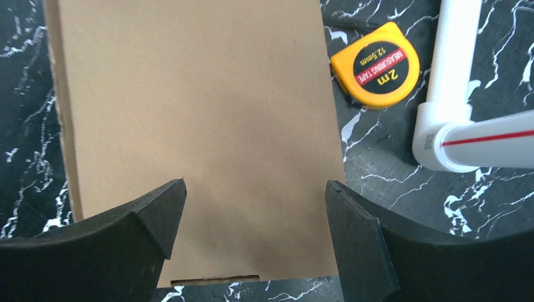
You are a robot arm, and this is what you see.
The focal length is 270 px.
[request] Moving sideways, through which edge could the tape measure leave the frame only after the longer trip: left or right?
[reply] left
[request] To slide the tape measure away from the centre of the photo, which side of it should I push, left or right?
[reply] left
